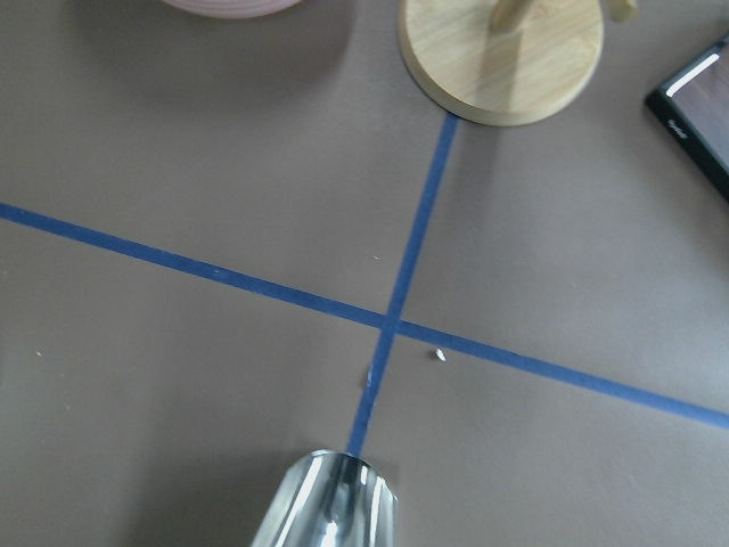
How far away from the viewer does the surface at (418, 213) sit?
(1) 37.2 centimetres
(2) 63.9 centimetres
(1)
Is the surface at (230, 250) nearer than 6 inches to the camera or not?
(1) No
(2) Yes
(1)
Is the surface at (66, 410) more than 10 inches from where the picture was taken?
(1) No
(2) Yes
(2)
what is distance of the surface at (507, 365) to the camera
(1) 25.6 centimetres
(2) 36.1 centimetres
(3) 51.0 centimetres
(2)
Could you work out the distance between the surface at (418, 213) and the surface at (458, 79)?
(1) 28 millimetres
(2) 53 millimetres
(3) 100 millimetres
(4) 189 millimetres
(3)
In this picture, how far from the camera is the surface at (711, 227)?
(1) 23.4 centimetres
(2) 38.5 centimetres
(2)
